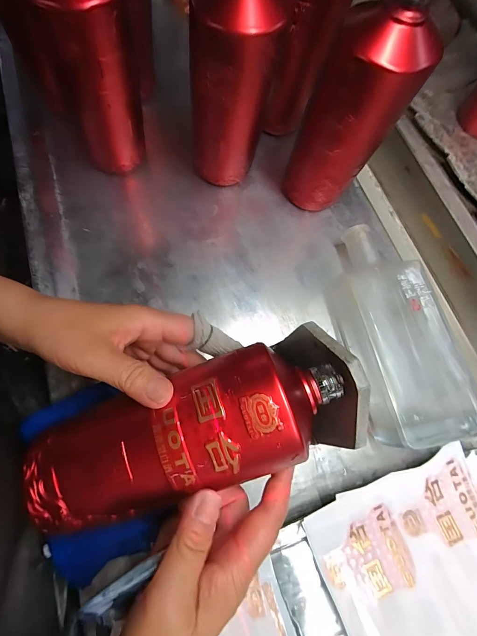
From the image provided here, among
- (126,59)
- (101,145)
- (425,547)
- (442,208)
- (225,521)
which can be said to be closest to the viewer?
(225,521)

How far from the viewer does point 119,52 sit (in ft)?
0.851

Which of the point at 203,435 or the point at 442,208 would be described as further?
the point at 442,208

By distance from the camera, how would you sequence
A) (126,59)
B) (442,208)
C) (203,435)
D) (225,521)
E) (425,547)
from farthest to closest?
(442,208)
(425,547)
(126,59)
(225,521)
(203,435)

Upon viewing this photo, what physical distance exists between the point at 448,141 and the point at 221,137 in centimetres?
31.6

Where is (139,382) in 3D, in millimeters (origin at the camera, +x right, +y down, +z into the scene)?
(-63, 40, 197)

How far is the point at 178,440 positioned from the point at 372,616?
0.818 feet

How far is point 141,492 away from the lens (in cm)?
20.4

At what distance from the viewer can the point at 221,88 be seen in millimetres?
276

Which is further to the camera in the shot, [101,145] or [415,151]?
[415,151]

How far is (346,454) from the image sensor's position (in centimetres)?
33.1

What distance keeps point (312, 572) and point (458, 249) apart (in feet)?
1.246

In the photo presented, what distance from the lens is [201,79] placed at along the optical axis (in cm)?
28.1

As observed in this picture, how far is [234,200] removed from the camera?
1.314ft

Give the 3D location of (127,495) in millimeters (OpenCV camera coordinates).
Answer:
(-72, 111, 202)

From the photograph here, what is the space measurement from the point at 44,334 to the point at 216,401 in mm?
117

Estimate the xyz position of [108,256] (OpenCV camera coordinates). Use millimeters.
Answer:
(-151, -72, 350)

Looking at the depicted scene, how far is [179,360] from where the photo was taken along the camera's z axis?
0.255 metres

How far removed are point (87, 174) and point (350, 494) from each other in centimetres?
44.7

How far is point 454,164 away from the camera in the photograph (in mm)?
421

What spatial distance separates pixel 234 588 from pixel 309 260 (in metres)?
0.315

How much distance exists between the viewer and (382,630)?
290 millimetres

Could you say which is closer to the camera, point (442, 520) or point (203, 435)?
point (203, 435)
